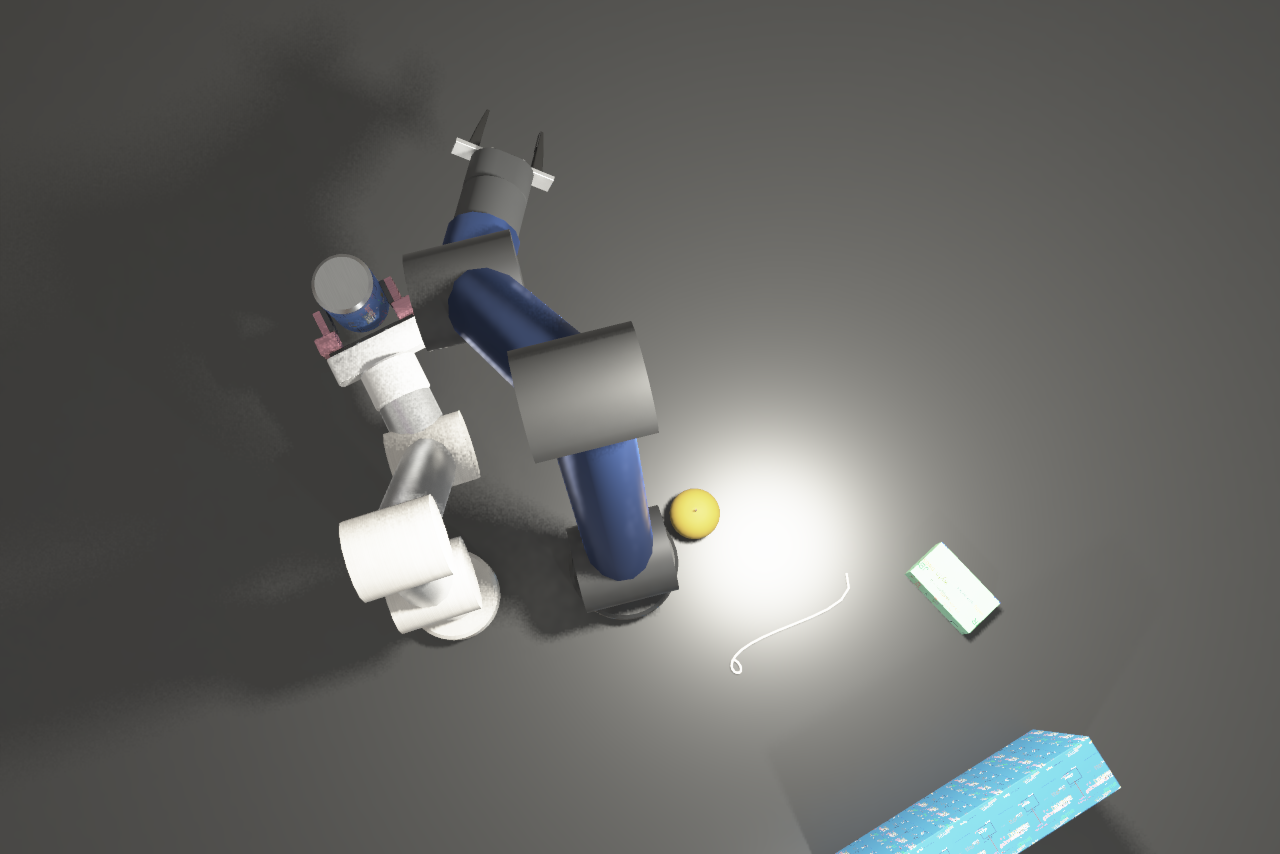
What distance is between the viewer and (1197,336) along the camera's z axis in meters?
1.584

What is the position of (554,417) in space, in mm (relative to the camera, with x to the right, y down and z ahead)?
(-69, -8, 1029)

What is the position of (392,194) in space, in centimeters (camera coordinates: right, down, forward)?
(-31.3, -29.4, 162.6)

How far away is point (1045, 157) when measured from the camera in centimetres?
163.1

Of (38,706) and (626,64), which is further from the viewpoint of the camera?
(626,64)

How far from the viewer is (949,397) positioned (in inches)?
61.84

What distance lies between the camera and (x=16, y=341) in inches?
62.63

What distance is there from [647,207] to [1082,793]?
84.5 cm

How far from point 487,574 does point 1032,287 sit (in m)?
0.757

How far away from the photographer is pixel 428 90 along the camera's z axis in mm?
1653

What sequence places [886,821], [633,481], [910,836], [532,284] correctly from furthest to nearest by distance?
[532,284], [886,821], [910,836], [633,481]

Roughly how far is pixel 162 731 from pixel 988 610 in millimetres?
971

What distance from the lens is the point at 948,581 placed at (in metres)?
1.491

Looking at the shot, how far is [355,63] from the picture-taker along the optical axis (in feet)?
5.448

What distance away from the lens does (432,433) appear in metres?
1.395

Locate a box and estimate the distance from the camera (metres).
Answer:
(952,588), 1.490 metres

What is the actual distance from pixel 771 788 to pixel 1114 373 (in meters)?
0.654

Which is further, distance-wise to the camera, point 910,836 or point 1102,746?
point 1102,746
